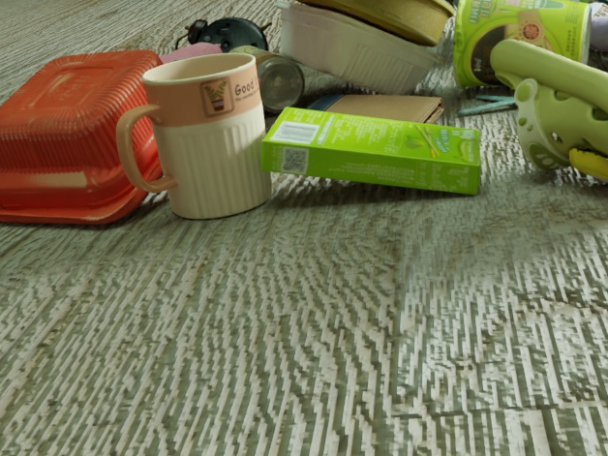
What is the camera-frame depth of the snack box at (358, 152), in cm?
66.3
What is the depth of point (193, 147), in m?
0.61
